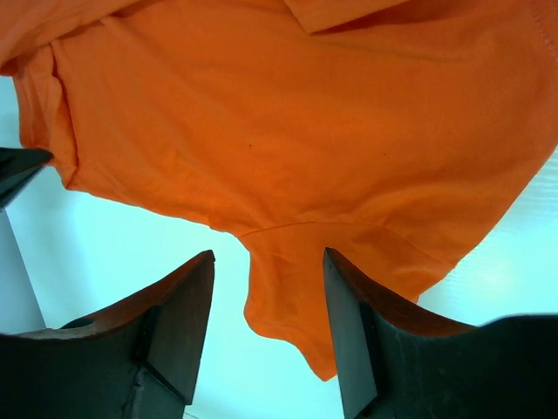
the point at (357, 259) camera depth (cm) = 27.2
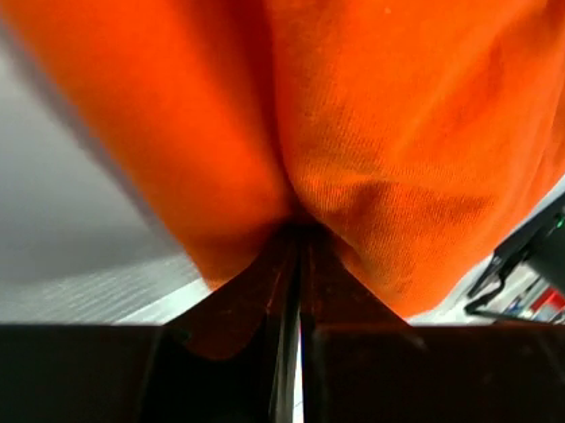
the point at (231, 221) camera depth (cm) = 11.6
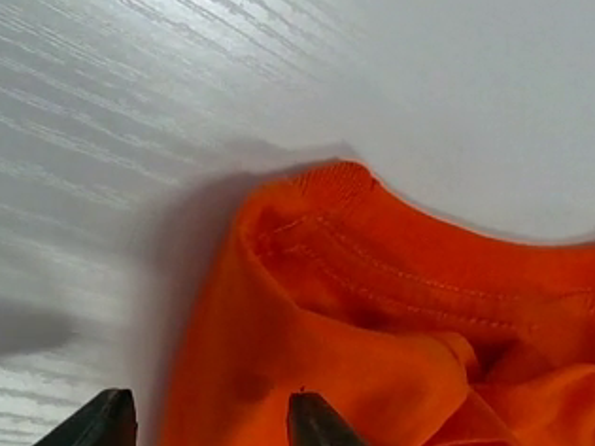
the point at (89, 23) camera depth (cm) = 13.2
